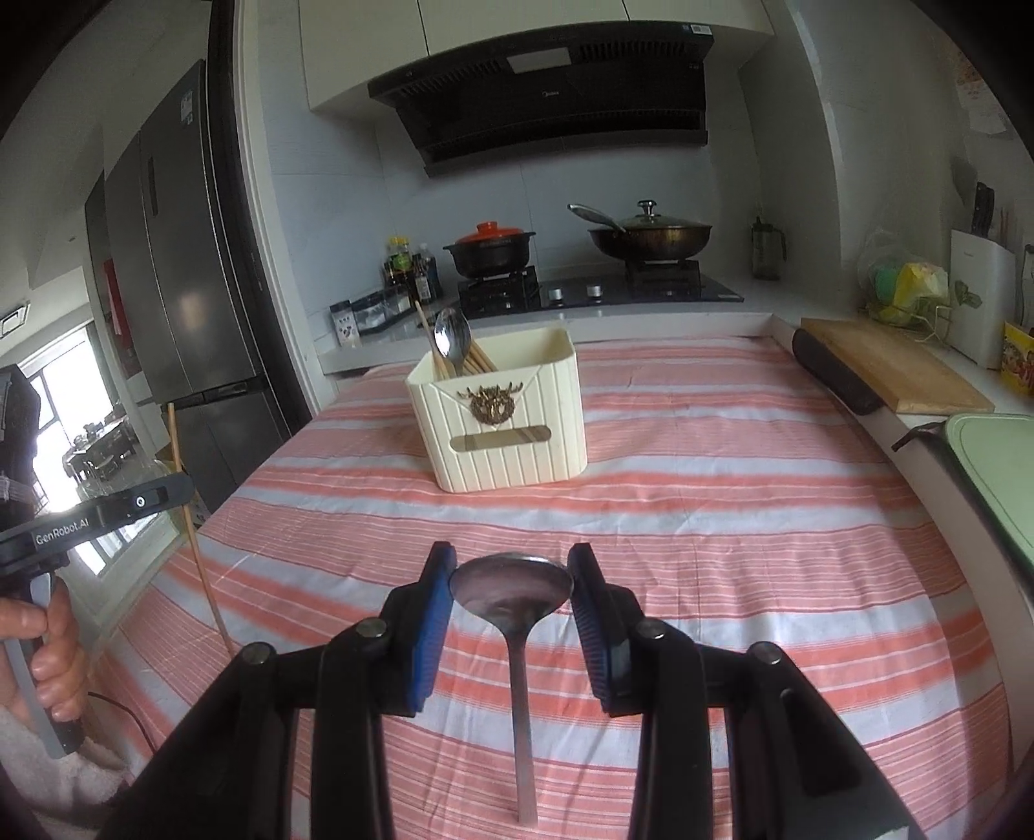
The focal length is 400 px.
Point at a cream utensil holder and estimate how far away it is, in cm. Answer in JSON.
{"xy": [511, 427], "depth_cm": 36.6}
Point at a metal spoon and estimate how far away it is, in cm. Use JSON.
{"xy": [511, 590], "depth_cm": 11.6}
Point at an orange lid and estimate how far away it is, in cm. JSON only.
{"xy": [486, 229], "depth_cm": 92.8}
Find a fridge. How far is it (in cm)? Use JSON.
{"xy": [199, 351], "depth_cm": 92.1}
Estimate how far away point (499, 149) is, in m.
0.954
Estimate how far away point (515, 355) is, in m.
0.451
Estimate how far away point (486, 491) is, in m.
0.405
